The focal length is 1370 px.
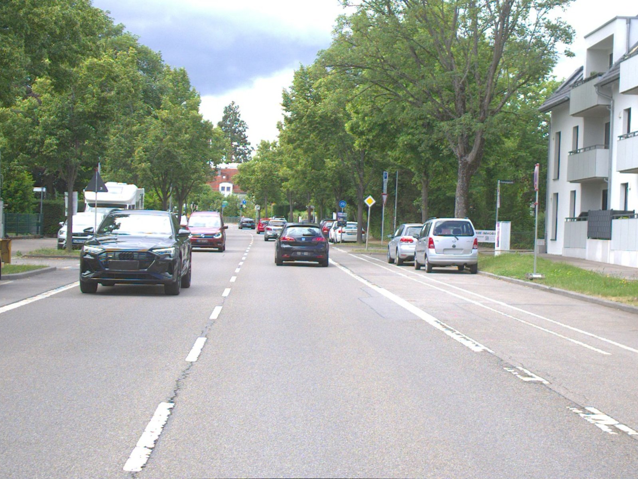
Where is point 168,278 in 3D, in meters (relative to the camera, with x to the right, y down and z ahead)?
(-2.95, 0.74, 26.68)

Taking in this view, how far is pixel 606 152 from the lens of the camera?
54214 mm

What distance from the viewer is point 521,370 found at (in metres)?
14.6

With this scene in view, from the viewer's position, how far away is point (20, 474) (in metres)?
8.11

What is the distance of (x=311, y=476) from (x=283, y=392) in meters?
3.74

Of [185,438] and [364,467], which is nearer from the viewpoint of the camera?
[364,467]

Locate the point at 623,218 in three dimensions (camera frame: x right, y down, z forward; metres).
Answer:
(11.04, -0.74, 49.65)

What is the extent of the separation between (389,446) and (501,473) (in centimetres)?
102

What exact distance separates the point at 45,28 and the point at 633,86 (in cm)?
2660

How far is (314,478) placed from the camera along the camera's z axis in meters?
8.21

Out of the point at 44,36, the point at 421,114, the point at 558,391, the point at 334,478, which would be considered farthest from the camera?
the point at 421,114

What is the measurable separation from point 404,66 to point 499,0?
14.5ft

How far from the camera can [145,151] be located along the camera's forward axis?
72225 millimetres

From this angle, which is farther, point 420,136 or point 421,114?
point 420,136

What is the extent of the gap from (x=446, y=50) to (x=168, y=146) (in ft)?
56.2

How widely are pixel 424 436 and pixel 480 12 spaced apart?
1644 inches

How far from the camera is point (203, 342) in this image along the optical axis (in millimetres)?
16838

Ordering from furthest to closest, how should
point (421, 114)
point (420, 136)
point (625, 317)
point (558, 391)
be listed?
point (420, 136) > point (421, 114) > point (625, 317) > point (558, 391)

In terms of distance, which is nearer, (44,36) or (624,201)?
(44,36)

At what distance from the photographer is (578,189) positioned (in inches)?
2420

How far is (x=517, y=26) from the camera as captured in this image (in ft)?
176

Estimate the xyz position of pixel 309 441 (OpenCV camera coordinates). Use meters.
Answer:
(-0.07, 1.41, 9.59)

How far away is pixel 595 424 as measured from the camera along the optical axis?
1070cm
